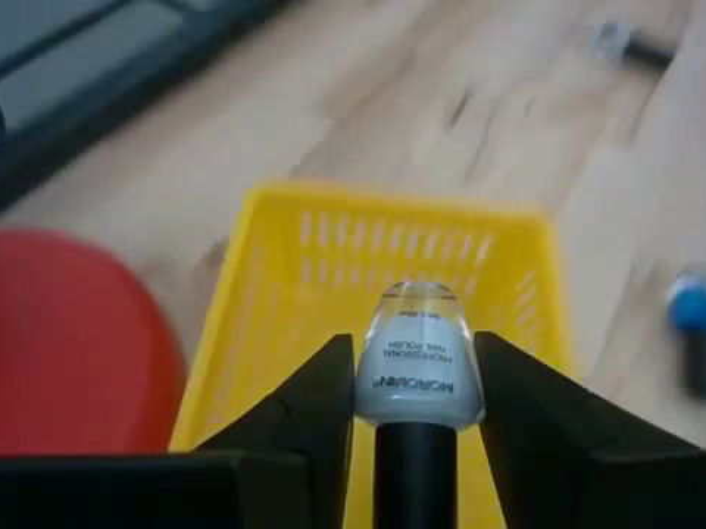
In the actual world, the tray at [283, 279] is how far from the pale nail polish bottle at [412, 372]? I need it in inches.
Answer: About 4.9 in apart.
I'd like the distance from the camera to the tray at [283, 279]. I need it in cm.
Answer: Estimated at 20.6 cm.
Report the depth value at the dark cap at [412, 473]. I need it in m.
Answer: It's about 0.081 m away.
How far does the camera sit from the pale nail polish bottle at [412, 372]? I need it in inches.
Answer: That's 3.5 in.
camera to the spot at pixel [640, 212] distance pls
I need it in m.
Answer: Estimated at 0.254 m.
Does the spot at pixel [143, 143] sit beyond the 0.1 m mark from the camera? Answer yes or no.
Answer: yes
